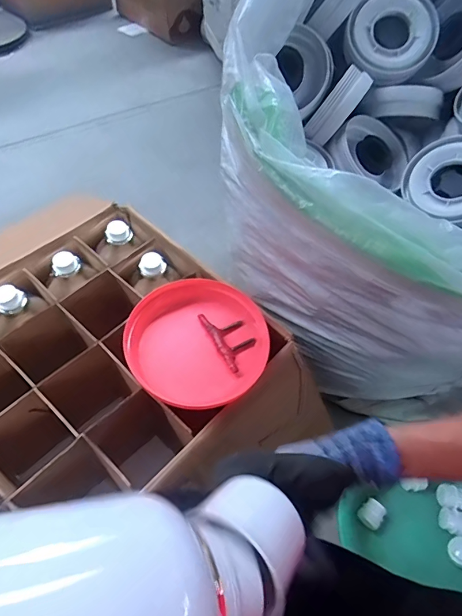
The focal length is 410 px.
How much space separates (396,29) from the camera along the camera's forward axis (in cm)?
62.1

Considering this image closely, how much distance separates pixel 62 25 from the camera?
1903mm

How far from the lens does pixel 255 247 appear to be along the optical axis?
2.245 feet

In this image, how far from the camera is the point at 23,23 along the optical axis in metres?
1.85

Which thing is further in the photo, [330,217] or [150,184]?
[150,184]

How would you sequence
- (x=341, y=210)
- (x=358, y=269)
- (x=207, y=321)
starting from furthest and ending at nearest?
1. (x=207, y=321)
2. (x=358, y=269)
3. (x=341, y=210)

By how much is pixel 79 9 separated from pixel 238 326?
77.95 inches

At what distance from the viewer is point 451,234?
0.41 metres

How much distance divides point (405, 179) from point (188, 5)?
5.192ft

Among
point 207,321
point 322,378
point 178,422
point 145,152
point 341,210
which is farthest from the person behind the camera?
point 145,152

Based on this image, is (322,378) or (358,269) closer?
(358,269)

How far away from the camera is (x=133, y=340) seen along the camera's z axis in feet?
2.10

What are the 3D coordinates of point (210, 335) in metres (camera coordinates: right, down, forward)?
(-0.035, 0.048, 0.705)

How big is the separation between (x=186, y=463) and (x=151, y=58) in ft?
6.44

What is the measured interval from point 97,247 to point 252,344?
0.40 meters

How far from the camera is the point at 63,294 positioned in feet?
2.60

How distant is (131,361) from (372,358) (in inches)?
15.52

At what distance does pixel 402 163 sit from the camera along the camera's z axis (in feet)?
2.14

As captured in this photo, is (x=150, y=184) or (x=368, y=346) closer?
(x=368, y=346)

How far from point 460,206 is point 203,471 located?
20.61 inches

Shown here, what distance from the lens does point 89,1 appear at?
1.90 m

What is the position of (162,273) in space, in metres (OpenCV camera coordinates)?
(-0.138, -0.071, 0.827)

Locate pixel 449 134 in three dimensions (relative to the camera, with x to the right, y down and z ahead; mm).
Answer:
(326, -259, 610)
